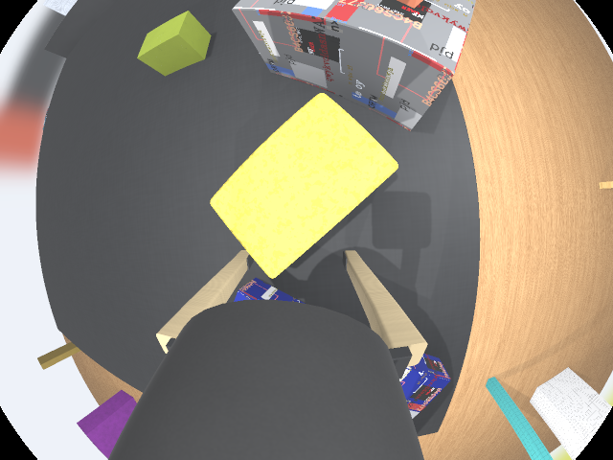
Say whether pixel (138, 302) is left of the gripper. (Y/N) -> Y.
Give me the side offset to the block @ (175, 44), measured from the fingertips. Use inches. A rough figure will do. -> left: 5
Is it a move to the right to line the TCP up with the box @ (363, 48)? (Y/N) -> Y.
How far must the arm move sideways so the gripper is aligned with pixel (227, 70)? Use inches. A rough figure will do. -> left: 3
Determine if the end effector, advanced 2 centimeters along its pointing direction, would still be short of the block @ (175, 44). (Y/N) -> Y.
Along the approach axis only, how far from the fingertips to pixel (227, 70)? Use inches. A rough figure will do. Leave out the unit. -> 3
